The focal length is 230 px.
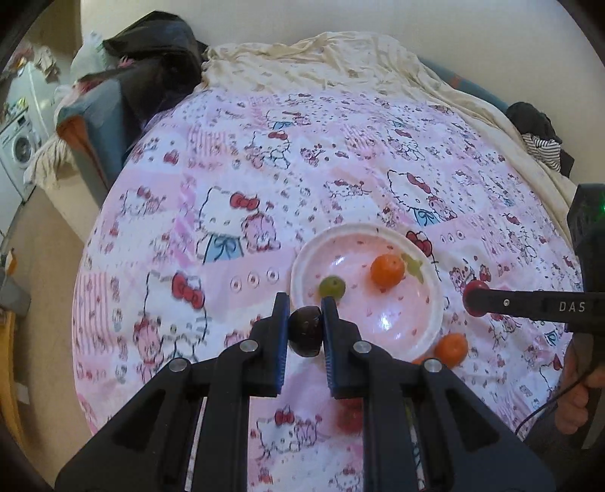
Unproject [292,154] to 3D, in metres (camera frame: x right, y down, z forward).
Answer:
(-0.022, -0.170, 0.425)

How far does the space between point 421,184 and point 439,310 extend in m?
0.254

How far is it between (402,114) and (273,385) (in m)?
0.818

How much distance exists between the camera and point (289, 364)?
0.210 meters

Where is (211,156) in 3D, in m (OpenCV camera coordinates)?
(-0.165, -0.156, 0.374)

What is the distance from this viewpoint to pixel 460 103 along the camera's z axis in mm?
718

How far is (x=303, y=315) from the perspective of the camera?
0.107 metres

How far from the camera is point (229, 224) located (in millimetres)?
300

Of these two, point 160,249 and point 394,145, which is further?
point 394,145

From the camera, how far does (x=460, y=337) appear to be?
0.718ft

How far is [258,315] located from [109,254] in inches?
8.22

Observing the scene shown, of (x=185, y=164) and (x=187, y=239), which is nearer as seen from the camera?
(x=187, y=239)

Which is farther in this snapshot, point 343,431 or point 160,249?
point 160,249

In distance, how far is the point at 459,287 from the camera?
294mm

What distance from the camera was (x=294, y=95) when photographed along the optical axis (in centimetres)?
66.9

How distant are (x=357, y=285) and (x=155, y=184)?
0.330 m

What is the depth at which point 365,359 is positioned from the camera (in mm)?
72

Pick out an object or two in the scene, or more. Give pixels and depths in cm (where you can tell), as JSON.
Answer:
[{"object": "dark purple fruit", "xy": [304, 331], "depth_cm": 10.3}, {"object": "pink cartoon-cat sheet", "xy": [227, 212], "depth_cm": 31.5}, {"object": "pink plate", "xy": [424, 333], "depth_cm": 23.9}, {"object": "beige blanket", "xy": [340, 57], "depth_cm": 95.5}, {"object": "pillow", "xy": [151, 61]}]
